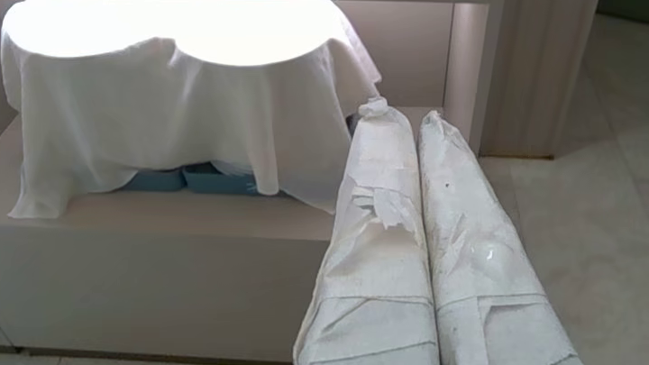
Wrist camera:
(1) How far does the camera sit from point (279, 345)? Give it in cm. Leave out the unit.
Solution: 110.8
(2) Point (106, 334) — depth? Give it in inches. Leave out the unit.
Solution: 45.0
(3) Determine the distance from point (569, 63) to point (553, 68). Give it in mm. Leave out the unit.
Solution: 39
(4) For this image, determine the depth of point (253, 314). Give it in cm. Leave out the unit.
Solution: 104.5
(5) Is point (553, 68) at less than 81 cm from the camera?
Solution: No
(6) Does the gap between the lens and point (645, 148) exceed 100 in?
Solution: No
